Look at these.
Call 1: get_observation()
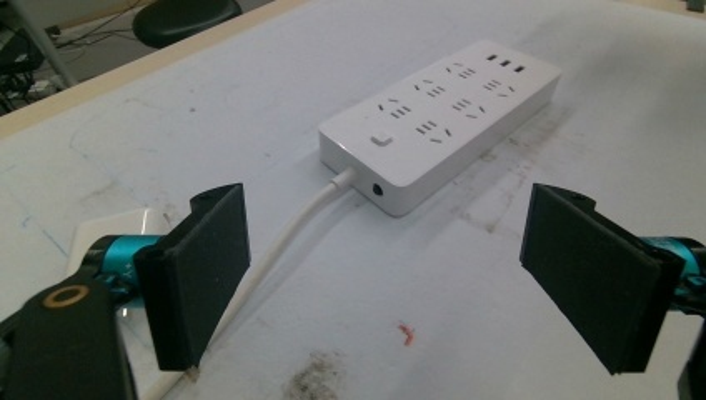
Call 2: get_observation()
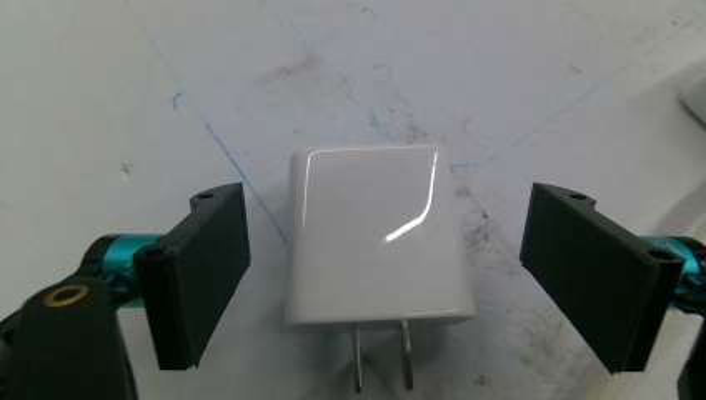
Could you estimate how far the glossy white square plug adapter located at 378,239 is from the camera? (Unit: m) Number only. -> 0.094
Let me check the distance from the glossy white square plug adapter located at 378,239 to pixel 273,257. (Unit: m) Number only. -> 0.041
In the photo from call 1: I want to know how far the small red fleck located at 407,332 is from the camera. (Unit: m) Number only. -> 0.190
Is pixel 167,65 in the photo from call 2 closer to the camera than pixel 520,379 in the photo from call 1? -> Yes.
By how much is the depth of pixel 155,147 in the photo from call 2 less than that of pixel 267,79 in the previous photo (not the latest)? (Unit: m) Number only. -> 0.228
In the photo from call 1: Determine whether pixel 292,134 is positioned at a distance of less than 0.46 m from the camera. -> Yes.
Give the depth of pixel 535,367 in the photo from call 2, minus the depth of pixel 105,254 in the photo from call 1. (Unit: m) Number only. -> 0.029
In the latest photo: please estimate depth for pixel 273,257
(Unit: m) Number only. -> 0.117
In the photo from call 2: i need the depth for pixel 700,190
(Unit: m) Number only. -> 0.133
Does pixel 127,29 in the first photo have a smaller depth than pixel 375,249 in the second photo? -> No.
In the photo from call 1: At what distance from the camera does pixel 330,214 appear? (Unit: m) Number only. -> 0.245
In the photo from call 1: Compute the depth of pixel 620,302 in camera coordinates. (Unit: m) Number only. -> 0.070
